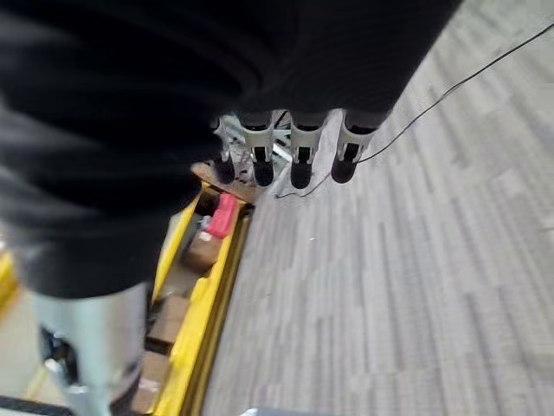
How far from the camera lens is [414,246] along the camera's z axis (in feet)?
3.045

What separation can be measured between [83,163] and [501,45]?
1310 millimetres

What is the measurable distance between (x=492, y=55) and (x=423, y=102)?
25.4cm

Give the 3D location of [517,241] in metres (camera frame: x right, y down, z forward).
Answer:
(0.628, 0.046, 0.678)

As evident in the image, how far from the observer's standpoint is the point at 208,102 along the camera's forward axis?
0.220 feet

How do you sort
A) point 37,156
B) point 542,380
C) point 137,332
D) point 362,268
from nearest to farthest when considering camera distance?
1. point 37,156
2. point 137,332
3. point 542,380
4. point 362,268

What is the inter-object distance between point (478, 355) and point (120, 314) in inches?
32.64

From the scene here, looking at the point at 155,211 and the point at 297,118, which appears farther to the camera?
the point at 297,118

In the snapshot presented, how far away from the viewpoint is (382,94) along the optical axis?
0.297ft

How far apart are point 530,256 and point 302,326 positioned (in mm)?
880

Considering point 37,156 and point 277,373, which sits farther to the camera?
point 277,373

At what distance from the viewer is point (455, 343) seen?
0.716m

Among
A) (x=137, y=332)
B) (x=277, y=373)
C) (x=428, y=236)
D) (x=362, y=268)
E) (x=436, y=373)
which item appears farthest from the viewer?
(x=277, y=373)

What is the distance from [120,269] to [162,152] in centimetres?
7.0

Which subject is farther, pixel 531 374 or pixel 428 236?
pixel 428 236

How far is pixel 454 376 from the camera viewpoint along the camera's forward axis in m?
0.690

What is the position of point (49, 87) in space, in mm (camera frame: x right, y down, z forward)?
(-37, -24, 49)

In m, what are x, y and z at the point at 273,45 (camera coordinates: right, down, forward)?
(0.003, -0.041, 0.064)

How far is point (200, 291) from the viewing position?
2005mm

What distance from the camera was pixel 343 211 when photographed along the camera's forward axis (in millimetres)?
1343

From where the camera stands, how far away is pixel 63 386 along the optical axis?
211mm

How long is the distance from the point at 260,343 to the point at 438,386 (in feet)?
3.230

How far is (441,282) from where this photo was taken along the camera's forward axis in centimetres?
80.6
